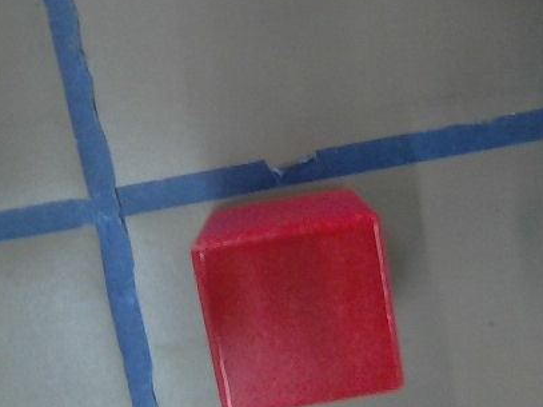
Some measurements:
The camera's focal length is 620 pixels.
What is the true 3D distance from pixel x=270, y=199 to pixel x=535, y=306? Answer: About 3.8 in apart.
Is the distance from the camera to pixel x=227, y=287 greater than the distance to pixel x=535, y=306? (yes/no) Answer: no
From where this photo was taken, how far away is pixel x=166, y=363? Answer: Approximately 8.4 in.
